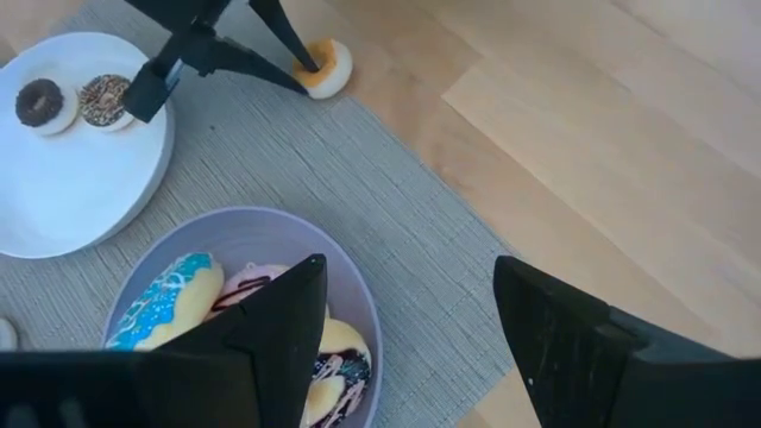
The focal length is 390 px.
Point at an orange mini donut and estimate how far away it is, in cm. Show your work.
Location: (324, 82)
Endpoints: (302, 84), (347, 49)
Apparent size = √((347 − 302)² + (84 − 49)²) = 57 px
True size ≈ 4.5 cm
Depth = focal length × true size ÷ apparent size = 390 × 4.5 ÷ 57 = 30.8 cm
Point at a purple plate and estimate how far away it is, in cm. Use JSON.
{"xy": [246, 233], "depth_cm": 28.9}
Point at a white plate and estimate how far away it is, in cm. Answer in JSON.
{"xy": [83, 174], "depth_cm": 33.2}
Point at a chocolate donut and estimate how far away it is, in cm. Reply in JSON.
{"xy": [41, 96], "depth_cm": 33.0}
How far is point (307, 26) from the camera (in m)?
0.334
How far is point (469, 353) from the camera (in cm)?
26.0
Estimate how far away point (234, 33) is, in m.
0.345
